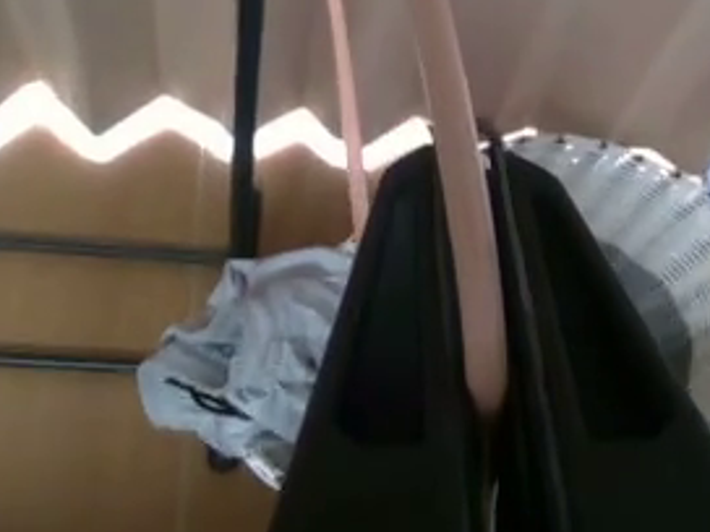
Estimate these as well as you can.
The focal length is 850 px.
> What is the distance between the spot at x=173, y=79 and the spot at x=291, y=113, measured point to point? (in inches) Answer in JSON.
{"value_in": 7}
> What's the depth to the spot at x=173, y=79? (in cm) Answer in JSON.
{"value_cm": 117}
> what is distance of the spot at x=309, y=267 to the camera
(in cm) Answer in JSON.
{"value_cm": 63}
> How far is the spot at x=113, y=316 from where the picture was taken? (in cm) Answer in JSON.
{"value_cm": 109}
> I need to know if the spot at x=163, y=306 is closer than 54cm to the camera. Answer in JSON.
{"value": false}
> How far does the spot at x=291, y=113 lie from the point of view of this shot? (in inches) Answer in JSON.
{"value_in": 48}
